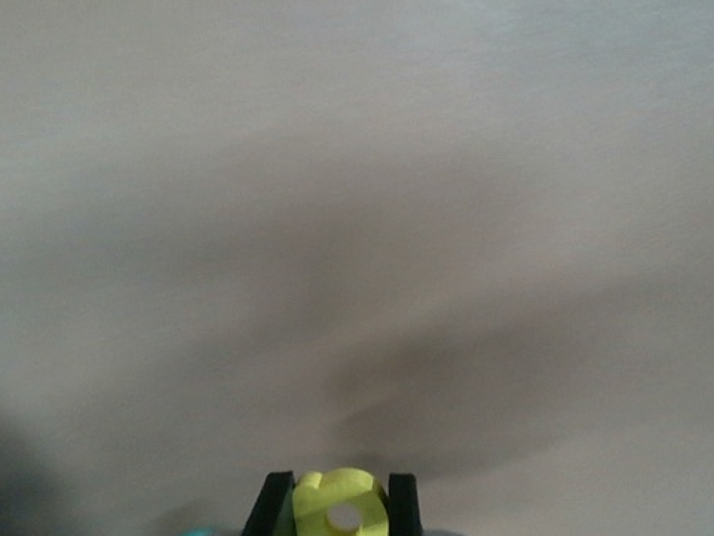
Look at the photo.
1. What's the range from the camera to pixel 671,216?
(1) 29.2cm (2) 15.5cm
(2)
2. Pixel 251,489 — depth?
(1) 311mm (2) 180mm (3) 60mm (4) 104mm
(2)
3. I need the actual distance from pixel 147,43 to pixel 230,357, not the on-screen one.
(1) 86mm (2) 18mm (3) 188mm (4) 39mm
(1)
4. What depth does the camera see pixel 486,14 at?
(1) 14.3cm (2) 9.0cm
(1)
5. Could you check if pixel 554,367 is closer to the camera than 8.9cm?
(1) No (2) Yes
(1)
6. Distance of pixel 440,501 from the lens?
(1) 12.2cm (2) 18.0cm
(2)
